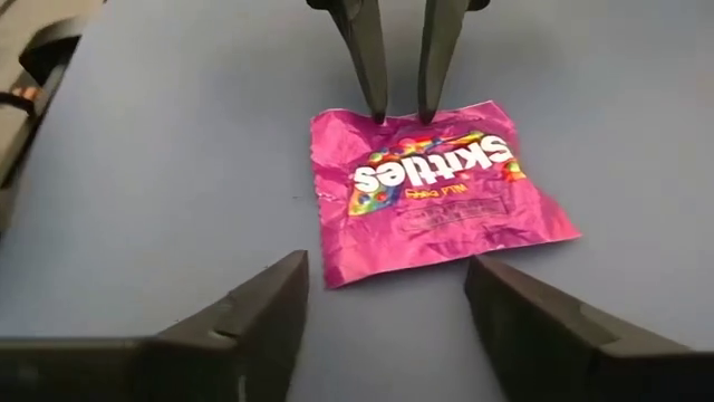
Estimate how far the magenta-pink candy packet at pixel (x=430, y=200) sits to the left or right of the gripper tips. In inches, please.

0.4 inches to the right

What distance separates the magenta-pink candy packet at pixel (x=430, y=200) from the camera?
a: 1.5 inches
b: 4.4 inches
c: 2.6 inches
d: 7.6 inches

b

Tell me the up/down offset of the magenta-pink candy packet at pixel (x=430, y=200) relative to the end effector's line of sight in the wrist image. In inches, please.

0.7 inches up

